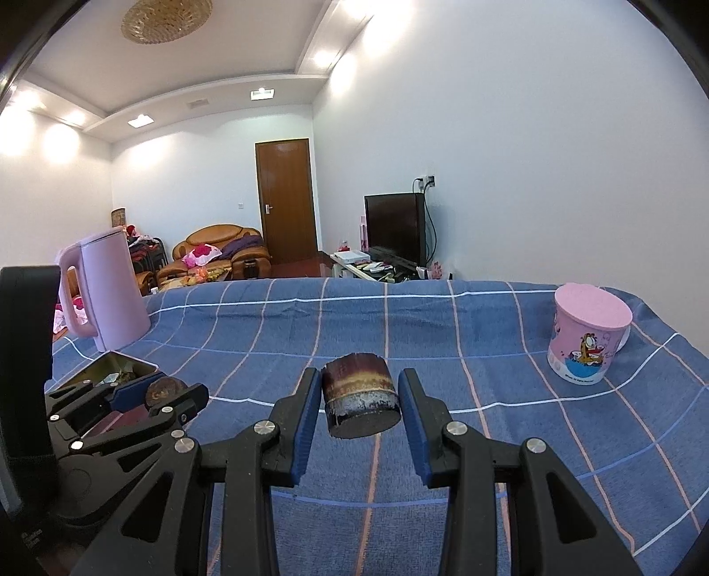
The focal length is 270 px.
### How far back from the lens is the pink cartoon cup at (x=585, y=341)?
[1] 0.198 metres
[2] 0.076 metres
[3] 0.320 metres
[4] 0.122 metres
[1] 0.198 metres

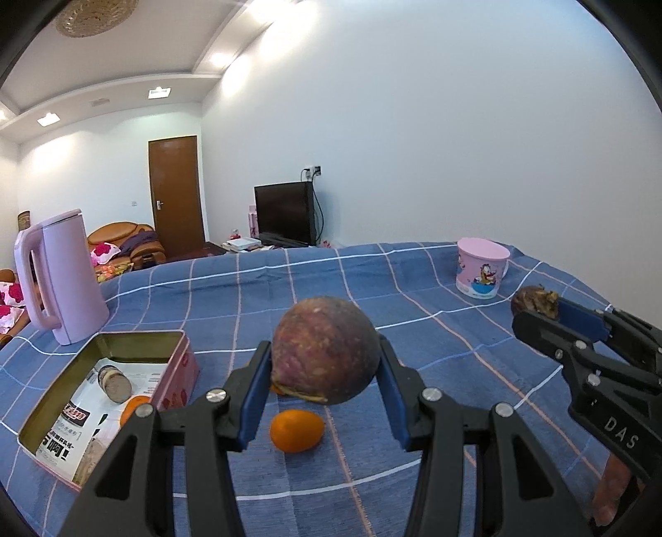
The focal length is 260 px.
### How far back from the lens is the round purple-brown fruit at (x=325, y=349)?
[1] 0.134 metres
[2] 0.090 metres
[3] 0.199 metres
[2] 0.090 metres

